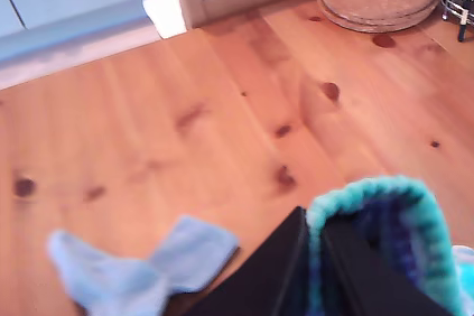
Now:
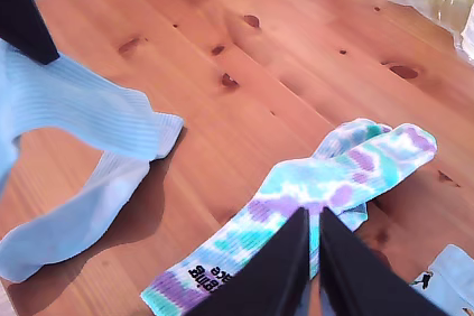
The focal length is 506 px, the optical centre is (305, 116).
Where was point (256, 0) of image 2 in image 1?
[341, 62]
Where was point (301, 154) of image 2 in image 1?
hidden
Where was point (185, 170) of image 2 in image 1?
hidden
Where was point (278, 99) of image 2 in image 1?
hidden
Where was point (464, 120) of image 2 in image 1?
out of view
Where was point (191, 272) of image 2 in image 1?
out of view
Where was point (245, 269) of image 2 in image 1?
on the gripper
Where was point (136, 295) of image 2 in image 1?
out of view
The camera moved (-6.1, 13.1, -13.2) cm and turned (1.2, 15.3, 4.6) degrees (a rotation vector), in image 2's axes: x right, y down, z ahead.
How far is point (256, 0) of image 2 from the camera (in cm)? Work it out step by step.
Match in image 1: (341, 62)
Lens distortion: small
With the camera's turn undone = (341, 62) rotated by (-1.2, -15.3, -4.6) degrees = (201, 75)
Parallax in y = 75 - 0 = 75 px
Pixels from centre = 75 - 116 = -41 px
Depth = (focal length · move down - pixels from centre · move ahead) / parallax = (506 · 13.1 - (-41) · (-13.2)) / 75 = (6628.6 - 541.2) / 75 = 6087.4 / 75 = 81.2 cm
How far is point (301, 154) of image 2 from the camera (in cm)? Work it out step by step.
Match in image 1: hidden, so can't triangulate
Estimated depth ≈ 57.2 cm
